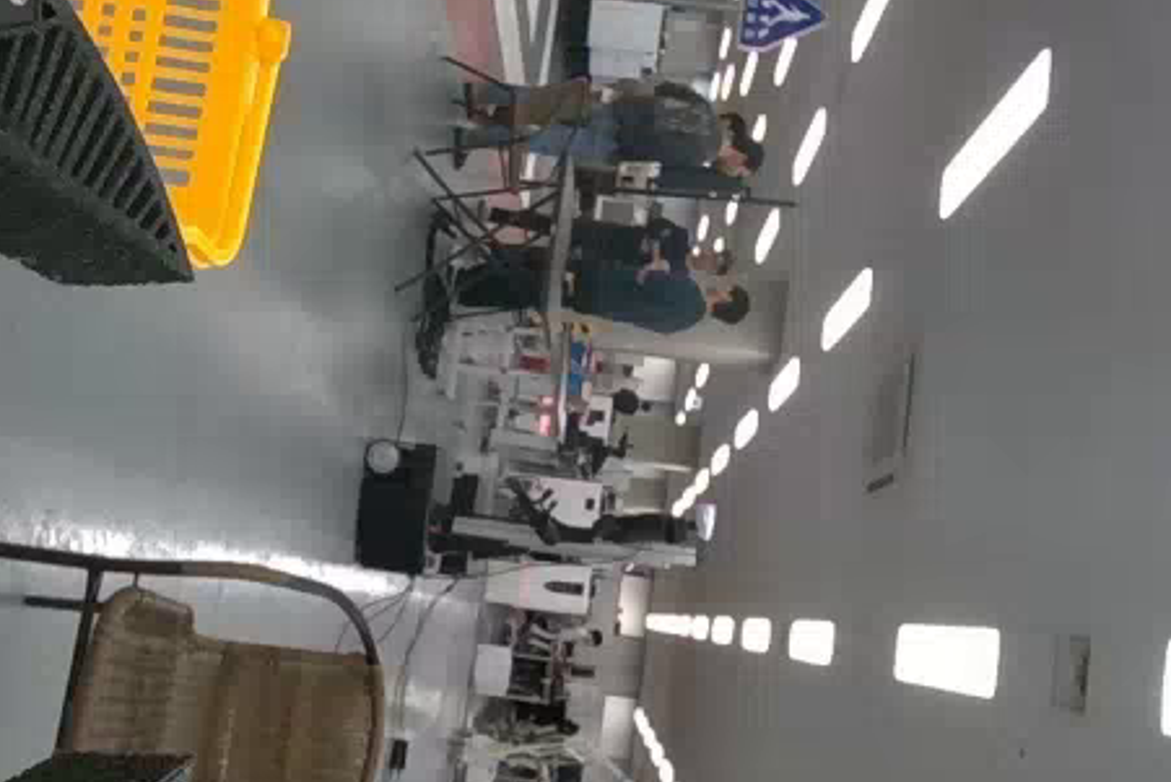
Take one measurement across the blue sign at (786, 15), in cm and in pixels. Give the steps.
Actual span ~ 46.8 cm
Edge pixels: (742, 10), (822, 20)
Span in the image = sqrt((822 - 742)**2 + (20 - 10)**2) = 81 px
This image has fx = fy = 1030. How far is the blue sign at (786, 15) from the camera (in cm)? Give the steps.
Depth = focal length * actual span / span in the image = 1030 * 46.8 / 81 = 595.1 cm
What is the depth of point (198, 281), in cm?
264.2
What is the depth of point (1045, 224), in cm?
411.7
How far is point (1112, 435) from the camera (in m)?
3.391
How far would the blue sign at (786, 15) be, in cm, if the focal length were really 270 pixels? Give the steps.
Depth = focal length * actual span / span in the image = 270 * 46.8 / 81 = 156.0 cm
